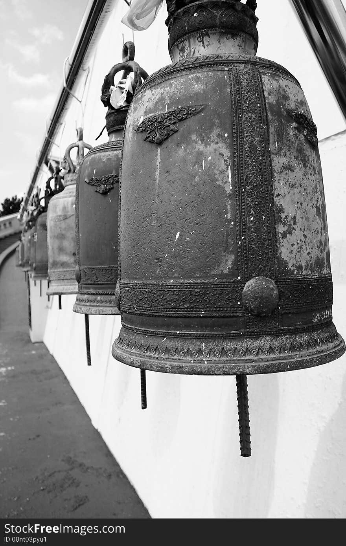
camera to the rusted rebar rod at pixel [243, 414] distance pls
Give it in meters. 1.181
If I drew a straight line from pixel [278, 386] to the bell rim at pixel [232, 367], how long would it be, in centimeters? 76.5
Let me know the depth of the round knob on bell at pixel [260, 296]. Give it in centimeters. 101.7
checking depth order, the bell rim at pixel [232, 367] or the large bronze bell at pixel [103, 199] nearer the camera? bell rim
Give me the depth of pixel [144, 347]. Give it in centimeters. 110.8
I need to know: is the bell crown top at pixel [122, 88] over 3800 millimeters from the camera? No
